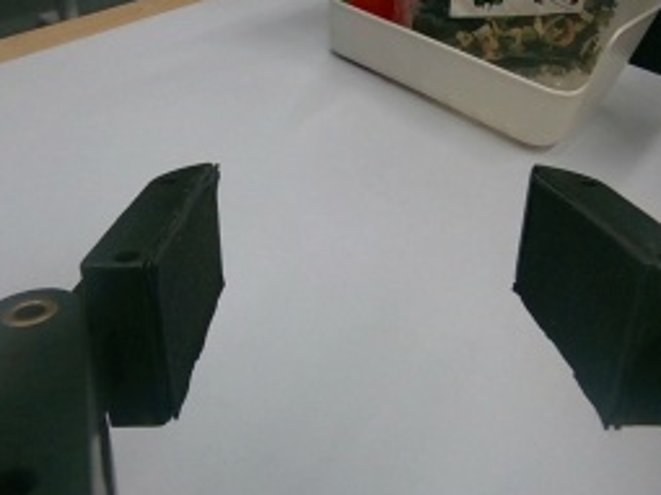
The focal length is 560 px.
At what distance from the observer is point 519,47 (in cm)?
40.1

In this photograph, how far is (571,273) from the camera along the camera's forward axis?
0.092 metres

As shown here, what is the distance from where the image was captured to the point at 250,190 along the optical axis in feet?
1.116

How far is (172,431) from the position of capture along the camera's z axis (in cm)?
22.7

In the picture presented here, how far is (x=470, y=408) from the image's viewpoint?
0.819 ft

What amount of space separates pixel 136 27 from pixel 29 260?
0.280 metres

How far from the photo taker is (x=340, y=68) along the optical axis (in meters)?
0.463

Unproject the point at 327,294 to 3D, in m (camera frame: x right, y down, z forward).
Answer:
(-0.001, 0.024, 0.287)

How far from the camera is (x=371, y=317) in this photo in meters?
0.279

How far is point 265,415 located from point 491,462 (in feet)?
0.312

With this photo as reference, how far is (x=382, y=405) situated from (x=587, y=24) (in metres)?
0.309

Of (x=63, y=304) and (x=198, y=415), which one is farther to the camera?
(x=198, y=415)

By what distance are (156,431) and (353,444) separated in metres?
0.079

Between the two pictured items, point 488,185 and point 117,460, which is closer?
point 117,460

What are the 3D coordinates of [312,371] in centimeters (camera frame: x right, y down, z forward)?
(-0.8, 5.6, 25.4)

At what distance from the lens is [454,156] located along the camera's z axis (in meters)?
0.390

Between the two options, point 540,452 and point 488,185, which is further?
point 488,185

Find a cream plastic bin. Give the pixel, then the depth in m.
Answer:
(511,99), 0.388 m
